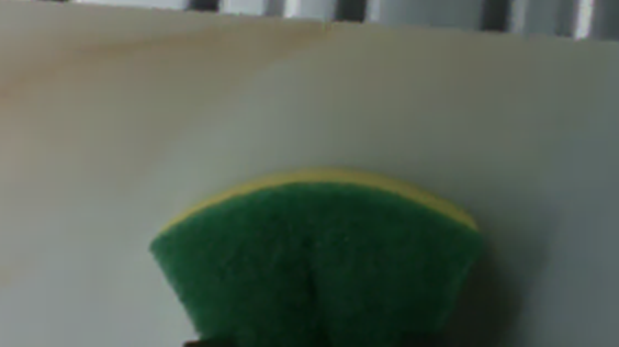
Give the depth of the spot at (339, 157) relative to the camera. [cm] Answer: 26.4 cm.
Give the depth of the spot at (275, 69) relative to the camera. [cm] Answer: 26.1 cm.
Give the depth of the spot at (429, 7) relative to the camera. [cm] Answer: 26.0 cm.
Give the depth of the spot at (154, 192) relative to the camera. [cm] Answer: 26.5 cm.
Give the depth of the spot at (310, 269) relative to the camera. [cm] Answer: 17.9 cm.
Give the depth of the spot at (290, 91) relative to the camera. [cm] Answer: 26.2 cm.
